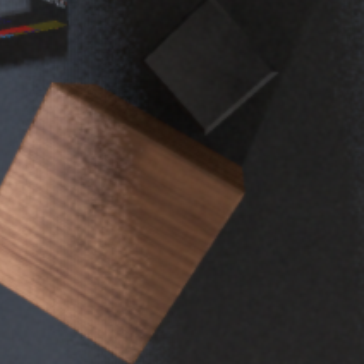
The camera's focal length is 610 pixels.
Query: how about the spot at (171, 64), is it farther than 20 centimeters from the camera
Result: no
Query: The spot at (78, 150) is how far from the camera?
Result: 13.9 centimeters
Query: Is distance camera to the cube located at (105, 215) smaller than 20 centimeters?
Result: yes
Query: In this picture, how far from the camera is the spot at (184, 31)?
Result: 15.1 centimeters
Query: Range to the spot at (78, 260)?
Result: 14.3 centimeters
Query: The spot at (83, 187): less than 24 centimeters from camera?
Result: yes
Query: If I'm looking through this camera, how far away is the spot at (198, 89)?
Result: 15.3 centimeters
Query: Quick one: depth of the spot at (302, 194)?
Result: 18.7 centimeters
